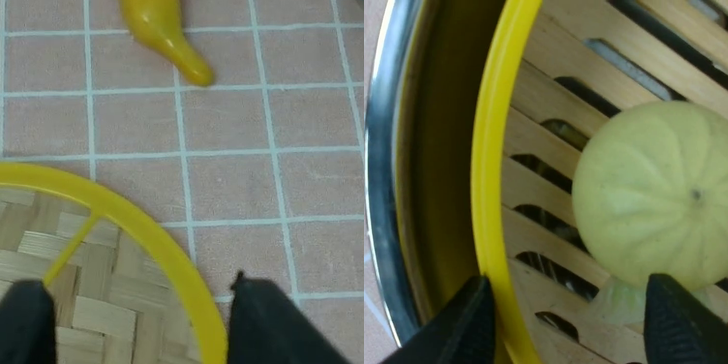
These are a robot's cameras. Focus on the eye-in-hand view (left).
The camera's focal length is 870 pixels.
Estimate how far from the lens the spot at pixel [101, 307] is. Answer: The spot at pixel [101, 307] has a depth from the camera of 38.4 centimetres.
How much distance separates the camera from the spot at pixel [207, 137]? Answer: Measured from the camera, the spot at pixel [207, 137] is 45.3 centimetres away.
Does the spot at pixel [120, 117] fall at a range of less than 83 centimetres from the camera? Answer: yes
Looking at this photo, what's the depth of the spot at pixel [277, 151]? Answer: The z-distance from the camera to the spot at pixel [277, 151] is 45.4 centimetres.
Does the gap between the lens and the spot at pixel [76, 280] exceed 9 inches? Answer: yes
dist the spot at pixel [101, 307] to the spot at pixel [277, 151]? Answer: Taking depth into account, the spot at pixel [101, 307] and the spot at pixel [277, 151] are 13.0 centimetres apart.
